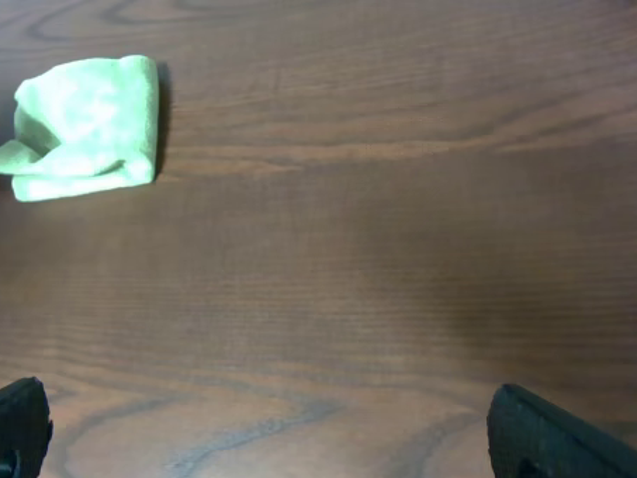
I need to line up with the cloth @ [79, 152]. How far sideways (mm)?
158 to the left
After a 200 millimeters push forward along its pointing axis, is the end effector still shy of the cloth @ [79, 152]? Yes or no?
yes
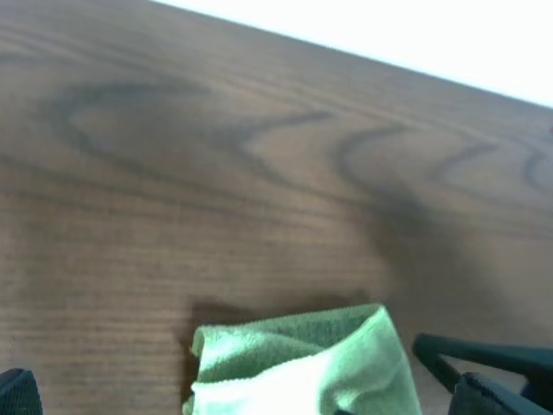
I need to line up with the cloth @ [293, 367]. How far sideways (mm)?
29 to the right
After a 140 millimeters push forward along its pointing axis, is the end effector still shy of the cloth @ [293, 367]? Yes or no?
no
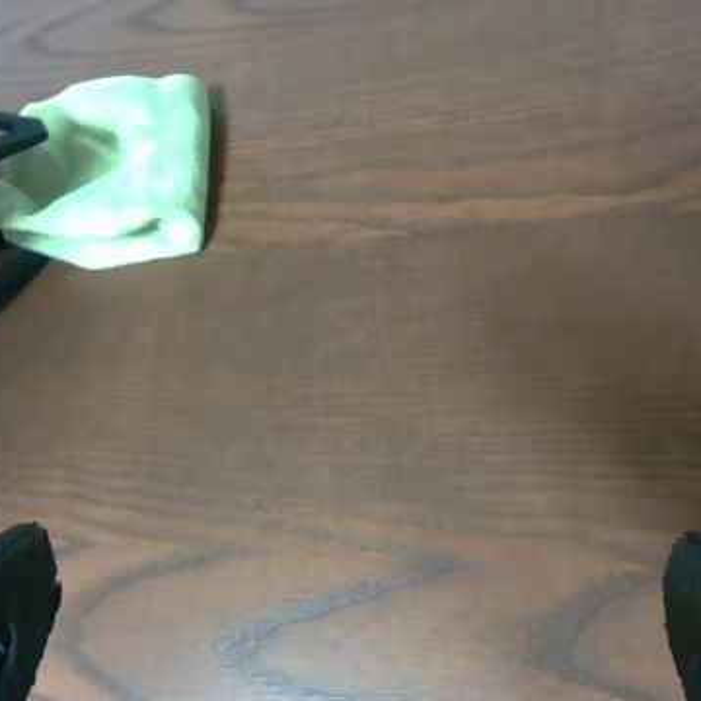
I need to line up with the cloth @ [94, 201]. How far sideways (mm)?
159 to the left
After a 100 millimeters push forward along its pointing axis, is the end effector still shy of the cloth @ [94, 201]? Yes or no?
yes
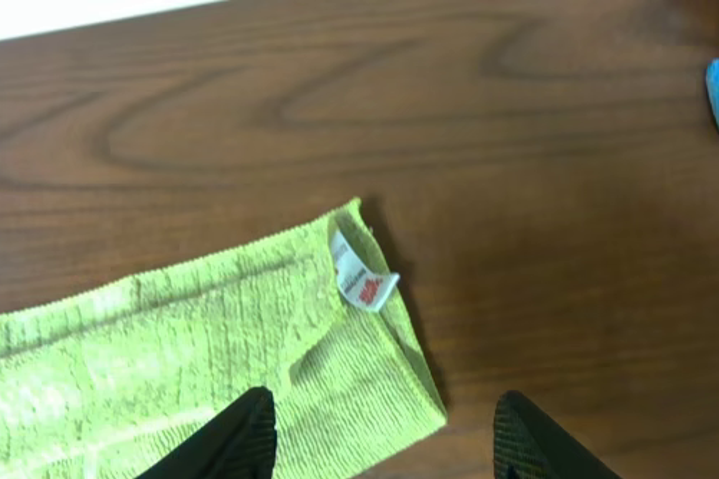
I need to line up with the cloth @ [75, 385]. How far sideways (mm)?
132 to the left
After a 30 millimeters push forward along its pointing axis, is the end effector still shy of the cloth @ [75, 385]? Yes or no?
yes
